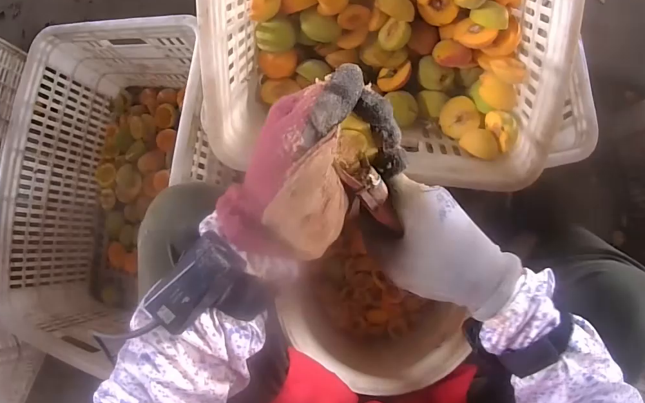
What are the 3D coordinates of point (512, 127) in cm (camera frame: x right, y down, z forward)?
(21.1, -7.7, 39.8)

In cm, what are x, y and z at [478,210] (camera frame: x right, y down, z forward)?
(28.3, 2.1, 68.0)

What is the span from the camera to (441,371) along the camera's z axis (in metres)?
0.447

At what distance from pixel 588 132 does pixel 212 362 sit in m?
0.485

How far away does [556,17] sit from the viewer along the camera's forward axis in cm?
30.2

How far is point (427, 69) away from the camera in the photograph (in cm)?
44.3

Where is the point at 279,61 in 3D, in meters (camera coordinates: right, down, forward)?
(-0.054, -0.177, 0.482)

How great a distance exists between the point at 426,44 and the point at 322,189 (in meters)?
0.289

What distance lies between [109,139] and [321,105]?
2.172ft

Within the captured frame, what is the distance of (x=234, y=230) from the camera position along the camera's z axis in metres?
0.258

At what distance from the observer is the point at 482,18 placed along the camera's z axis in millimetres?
375

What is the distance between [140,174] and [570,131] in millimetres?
711

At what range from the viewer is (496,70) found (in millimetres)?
384

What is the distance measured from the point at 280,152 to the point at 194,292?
101mm

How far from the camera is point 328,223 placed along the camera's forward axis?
261 millimetres

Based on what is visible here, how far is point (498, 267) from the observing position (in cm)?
23.7

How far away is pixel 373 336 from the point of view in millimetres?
663
